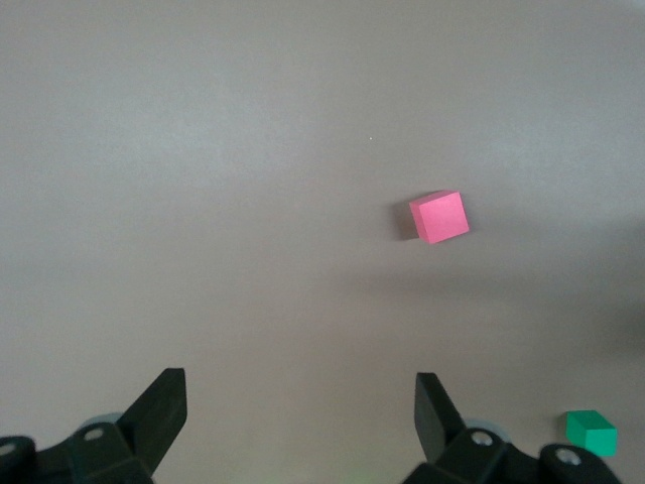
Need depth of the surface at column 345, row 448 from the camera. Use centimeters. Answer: about 67.9 centimeters
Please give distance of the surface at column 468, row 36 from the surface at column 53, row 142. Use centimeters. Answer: about 63.4 centimeters
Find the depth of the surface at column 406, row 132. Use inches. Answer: about 23.0 inches
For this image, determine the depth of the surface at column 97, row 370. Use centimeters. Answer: about 65.2 centimeters
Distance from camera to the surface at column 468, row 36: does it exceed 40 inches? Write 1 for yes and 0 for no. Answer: 0
